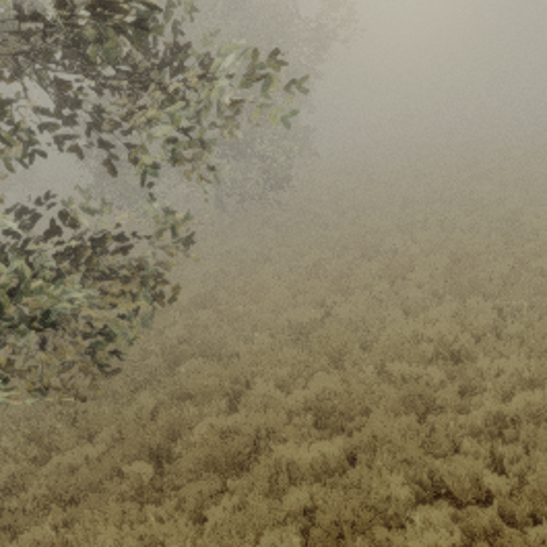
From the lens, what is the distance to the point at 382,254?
18.2 metres

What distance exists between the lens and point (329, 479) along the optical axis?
8441 millimetres

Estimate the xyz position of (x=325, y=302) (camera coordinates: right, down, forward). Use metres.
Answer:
(1.30, 0.67, 15.50)

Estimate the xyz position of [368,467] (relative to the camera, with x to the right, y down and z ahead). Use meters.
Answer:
(1.30, 2.56, 8.70)

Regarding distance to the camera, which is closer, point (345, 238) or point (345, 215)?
point (345, 238)

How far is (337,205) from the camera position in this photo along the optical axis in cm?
2698

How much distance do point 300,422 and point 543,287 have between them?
6849 millimetres

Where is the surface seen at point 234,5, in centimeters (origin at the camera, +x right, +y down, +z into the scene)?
(-132, -1007, 2488)

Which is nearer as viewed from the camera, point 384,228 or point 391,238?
point 391,238

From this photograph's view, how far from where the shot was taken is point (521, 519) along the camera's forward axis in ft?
23.1

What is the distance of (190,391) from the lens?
11535 mm

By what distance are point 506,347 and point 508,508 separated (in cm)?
378

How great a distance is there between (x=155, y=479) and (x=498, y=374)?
556 centimetres

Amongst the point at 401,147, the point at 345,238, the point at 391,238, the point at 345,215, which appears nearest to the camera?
the point at 391,238

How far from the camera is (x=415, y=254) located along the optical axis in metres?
17.9

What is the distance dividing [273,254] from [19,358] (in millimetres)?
8312

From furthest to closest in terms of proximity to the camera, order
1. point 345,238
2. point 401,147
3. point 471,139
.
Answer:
point 401,147 → point 471,139 → point 345,238

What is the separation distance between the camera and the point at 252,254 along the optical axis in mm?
20663

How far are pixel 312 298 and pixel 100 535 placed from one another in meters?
8.37

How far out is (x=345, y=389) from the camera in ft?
34.1

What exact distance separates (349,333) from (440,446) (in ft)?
14.1

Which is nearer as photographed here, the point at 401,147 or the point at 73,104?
the point at 73,104
